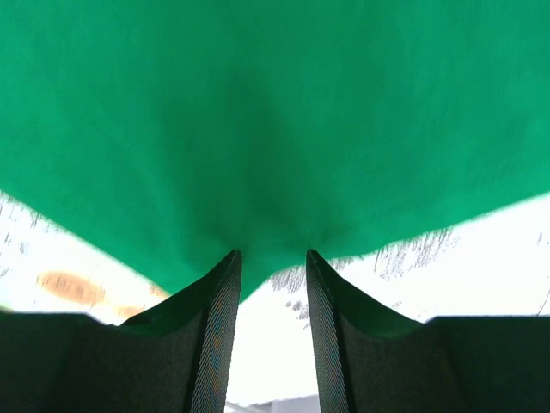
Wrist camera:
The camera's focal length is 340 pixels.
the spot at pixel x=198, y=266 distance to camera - 17.1 cm
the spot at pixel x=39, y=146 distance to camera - 12.2 cm
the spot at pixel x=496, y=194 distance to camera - 12.8 cm
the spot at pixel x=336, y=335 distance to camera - 6.9 cm
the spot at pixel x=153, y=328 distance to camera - 6.3 cm
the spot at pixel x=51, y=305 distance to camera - 20.9 cm
